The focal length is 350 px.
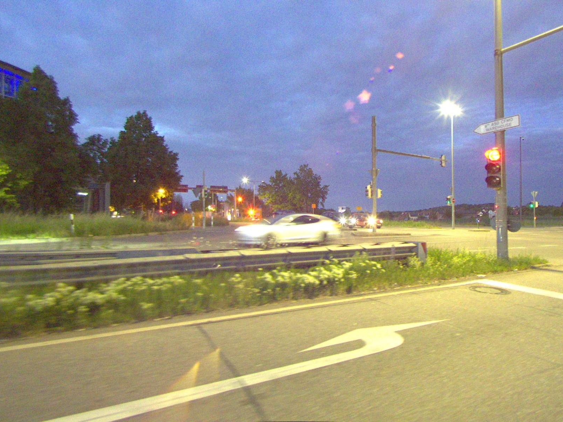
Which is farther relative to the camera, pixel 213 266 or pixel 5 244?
pixel 5 244

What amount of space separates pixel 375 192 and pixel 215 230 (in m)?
11.7

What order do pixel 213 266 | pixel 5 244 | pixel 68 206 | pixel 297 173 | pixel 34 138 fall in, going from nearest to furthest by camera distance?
pixel 213 266 < pixel 5 244 < pixel 34 138 < pixel 68 206 < pixel 297 173

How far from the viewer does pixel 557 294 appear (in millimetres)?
6333

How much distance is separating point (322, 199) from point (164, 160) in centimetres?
3740

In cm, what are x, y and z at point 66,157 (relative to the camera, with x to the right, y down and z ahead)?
(-1560, -375, 2614)

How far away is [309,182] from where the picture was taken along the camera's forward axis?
227 feet

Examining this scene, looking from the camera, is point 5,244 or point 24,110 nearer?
point 5,244

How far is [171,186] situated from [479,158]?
38604mm

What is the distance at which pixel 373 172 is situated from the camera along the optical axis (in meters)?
24.3

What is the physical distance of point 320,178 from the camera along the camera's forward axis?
72.1 m

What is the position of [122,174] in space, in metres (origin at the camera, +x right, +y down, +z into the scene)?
(-18.36, -4.01, 41.39)

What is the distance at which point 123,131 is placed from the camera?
1679 inches

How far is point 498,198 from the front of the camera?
10.1m

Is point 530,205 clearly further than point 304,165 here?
No

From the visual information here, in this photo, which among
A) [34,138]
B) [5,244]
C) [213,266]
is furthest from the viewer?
[34,138]

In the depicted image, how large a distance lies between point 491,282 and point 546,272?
2.76 meters

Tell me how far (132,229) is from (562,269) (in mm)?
18410

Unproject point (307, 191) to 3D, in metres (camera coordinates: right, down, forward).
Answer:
(5.30, -3.81, 69.22)

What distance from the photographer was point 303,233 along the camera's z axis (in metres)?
15.3

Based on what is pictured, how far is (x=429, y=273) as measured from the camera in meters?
8.08

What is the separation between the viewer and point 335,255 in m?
7.53

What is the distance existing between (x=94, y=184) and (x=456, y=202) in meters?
35.7
